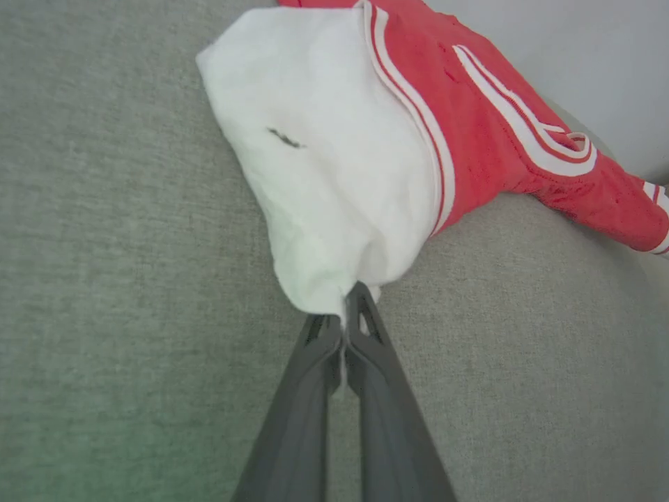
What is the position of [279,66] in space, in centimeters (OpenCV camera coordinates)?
(-2.0, -6.7, 12.4)

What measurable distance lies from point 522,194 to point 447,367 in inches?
5.86

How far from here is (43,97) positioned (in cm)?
11.0

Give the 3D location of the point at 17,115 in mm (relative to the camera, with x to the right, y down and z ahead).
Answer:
(-97, -42, 105)

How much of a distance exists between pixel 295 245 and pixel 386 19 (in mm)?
128

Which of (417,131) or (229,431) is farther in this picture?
(417,131)

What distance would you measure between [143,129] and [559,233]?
27.1 centimetres

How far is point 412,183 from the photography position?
0.132 meters

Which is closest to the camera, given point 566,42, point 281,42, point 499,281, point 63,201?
point 63,201

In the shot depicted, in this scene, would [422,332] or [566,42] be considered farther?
[566,42]

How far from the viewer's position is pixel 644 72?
58.8cm

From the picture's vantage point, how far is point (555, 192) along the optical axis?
0.761 feet

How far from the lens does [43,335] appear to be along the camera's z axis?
3.68 inches

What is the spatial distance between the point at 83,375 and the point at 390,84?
14.8 centimetres

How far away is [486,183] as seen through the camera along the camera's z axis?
0.602 ft

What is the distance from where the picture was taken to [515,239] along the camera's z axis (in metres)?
0.215

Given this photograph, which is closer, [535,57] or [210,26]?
[210,26]

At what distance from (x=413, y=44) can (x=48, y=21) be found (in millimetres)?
152

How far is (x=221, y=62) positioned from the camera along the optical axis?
0.388ft

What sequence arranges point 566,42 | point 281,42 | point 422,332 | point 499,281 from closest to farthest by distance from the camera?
point 281,42 < point 422,332 < point 499,281 < point 566,42

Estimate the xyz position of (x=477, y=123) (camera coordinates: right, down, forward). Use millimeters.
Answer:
(79, -71, 184)

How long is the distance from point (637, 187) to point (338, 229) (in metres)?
0.273

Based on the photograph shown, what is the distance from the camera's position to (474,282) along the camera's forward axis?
0.599 ft
